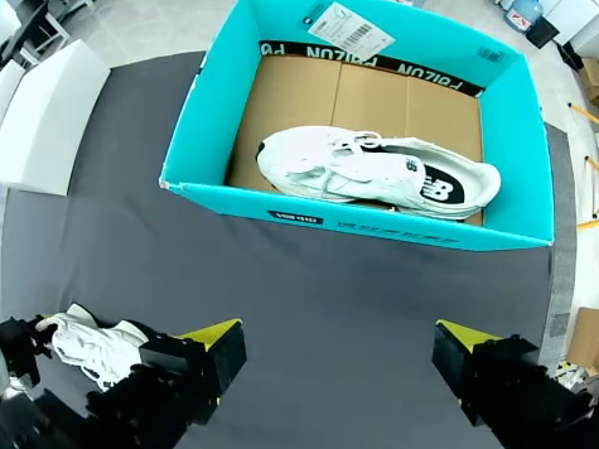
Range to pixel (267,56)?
Somewhere near 38.9 cm.
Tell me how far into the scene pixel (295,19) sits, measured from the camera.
It's roughly 29.8 cm from the lens.
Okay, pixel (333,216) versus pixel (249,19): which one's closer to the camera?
Should be pixel (333,216).
